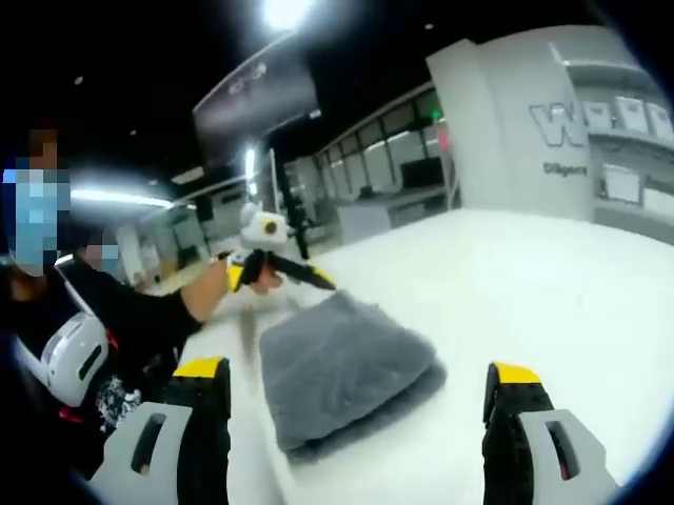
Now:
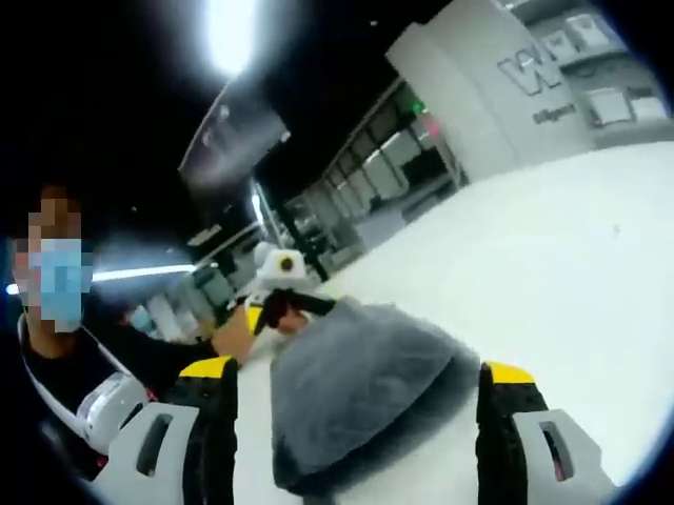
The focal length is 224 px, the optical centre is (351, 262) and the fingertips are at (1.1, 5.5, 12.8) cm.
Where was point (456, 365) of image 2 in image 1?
[434, 368]
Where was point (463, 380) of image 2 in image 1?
[437, 380]
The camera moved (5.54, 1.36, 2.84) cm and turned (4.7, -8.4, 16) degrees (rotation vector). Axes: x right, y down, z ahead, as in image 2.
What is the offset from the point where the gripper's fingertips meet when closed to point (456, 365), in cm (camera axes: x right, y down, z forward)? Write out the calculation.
Match in image 1: (434, 368)
Lens distortion: too large to triangulate
Depth ≈ 14.2 cm
Right of the camera ≈ 7.9 cm
Down from the camera ≈ 7.8 cm
Offset = (right, down, depth) − fingertips = (7.9, 7.8, 14.2) − (1.1, 5.5, 12.8) = (6.8, 2.3, 1.4) cm
Is that point where the fingertips would close? no
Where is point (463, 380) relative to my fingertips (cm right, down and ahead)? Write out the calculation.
Match in image 1: (437, 380)
Lens distortion: too large to triangulate
Depth ≈ 13.4 cm
Right of the camera ≈ 8.3 cm
Down from the camera ≈ 8.8 cm
Offset = (right, down, depth) − fingertips = (8.3, 8.8, 13.4) − (1.1, 5.5, 12.8) = (7.2, 3.3, 0.6) cm
Is that point where the fingertips would close? no
